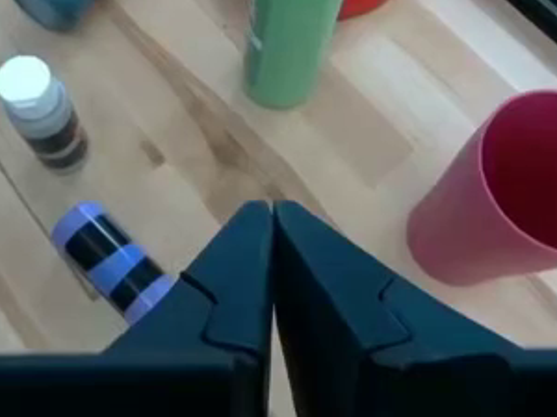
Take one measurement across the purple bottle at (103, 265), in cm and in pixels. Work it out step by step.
True span ≈ 3.2 cm
Opposite edges: (87, 282), (129, 240)
Apparent span = sqrt((129 - 87)^2 + (282 - 240)^2) = 59 px
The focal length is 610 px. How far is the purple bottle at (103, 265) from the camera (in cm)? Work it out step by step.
Distance from the camera = focal length * true span / apparent span = 610 * 3.2 / 59 = 33.1 cm
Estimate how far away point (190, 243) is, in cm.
36.7
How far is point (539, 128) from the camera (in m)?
0.275
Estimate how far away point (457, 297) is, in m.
0.357
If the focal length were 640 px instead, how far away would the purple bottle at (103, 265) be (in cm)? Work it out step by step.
Distance from the camera = focal length * true span / apparent span = 640 * 3.2 / 59 = 34.7 cm
